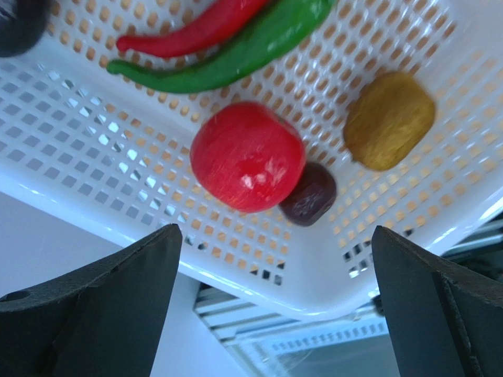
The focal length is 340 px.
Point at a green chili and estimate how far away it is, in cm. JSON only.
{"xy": [253, 47], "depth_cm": 21.6}
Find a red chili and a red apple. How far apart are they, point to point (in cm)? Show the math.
Red chili: pixel (198, 27), depth ≈ 21.3 cm
Red apple: pixel (247, 156), depth ≈ 21.2 cm
Difference in the image plane ≈ 8.7 cm
Depth difference = 21.3 − 21.2 = 0.1 cm
Straight-line distance = √(difference in the image plane² + depth difference²) = √(8.7² + 0.1²) = 8.7 cm
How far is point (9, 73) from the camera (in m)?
0.224
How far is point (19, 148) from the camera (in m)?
0.205
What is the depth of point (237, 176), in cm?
21.4
